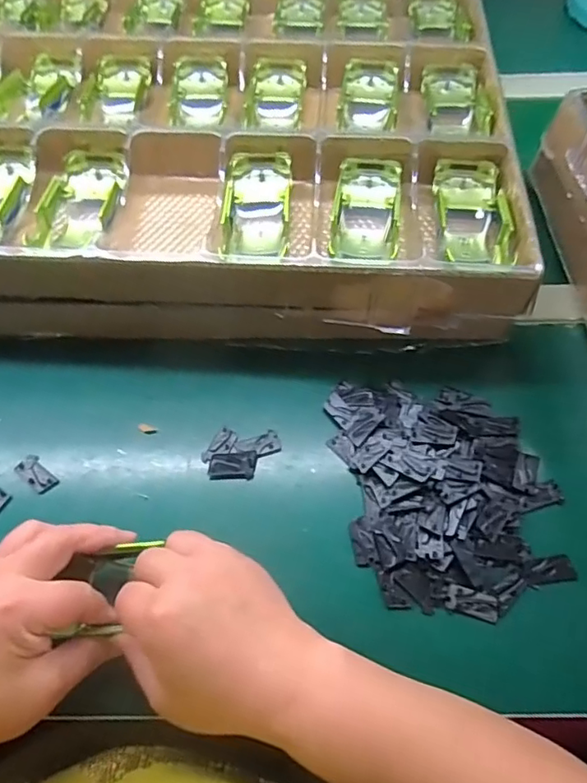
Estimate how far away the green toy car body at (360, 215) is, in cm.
46.8
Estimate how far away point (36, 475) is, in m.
0.427
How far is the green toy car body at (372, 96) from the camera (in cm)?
54.0
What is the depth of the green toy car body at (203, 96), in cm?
55.2
